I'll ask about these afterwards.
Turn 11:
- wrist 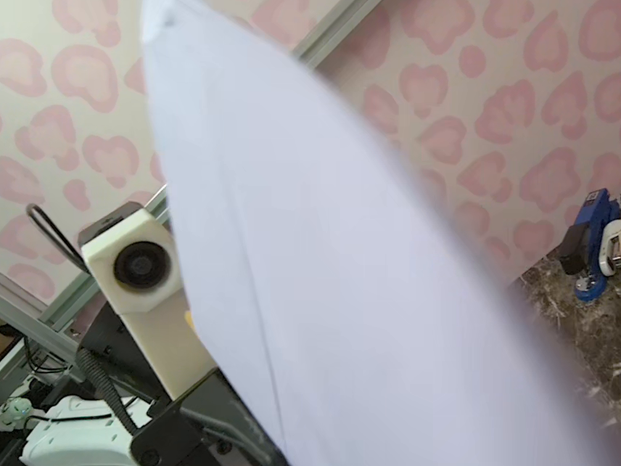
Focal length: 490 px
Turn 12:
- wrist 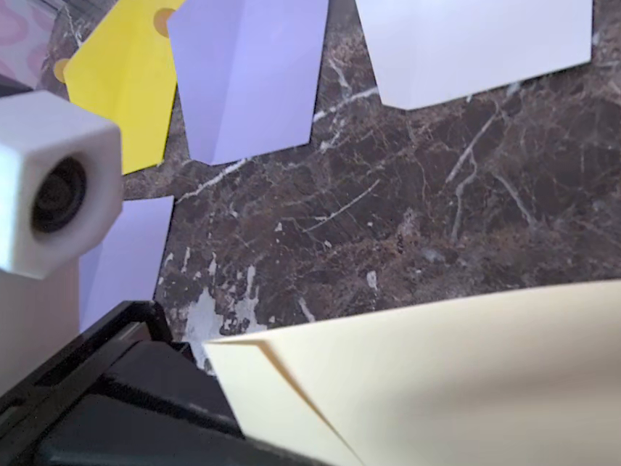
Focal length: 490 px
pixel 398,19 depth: 326 millimeters
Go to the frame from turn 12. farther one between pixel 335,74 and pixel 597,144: Pixel 335,74
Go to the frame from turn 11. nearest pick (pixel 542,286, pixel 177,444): Pixel 177,444
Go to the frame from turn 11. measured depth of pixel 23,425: 487 millimeters
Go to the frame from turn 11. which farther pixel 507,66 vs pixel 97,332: Pixel 507,66
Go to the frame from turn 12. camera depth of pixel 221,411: 135 millimeters
